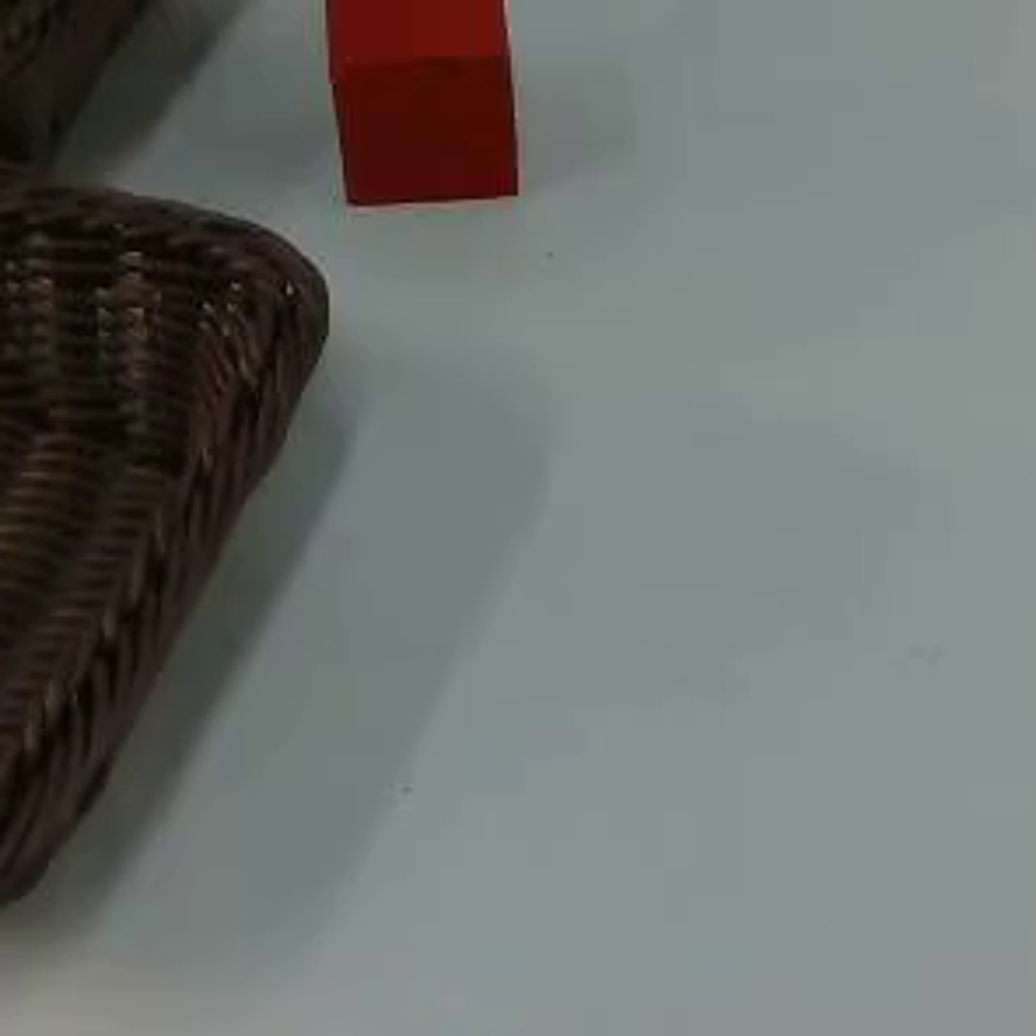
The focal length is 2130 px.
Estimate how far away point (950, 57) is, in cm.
64.2
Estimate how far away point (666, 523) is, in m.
0.52
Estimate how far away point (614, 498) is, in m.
0.53
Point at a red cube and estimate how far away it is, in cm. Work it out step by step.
Location: (425, 71)
Endpoints: (331, 81), (512, 70)
Apparent size = sqrt((512 - 331)**2 + (81 - 70)**2) = 181 px
Real size ~ 4.8 cm
Depth = focal length * real size / apparent size = 2130 * 4.8 / 181 = 56.5 cm
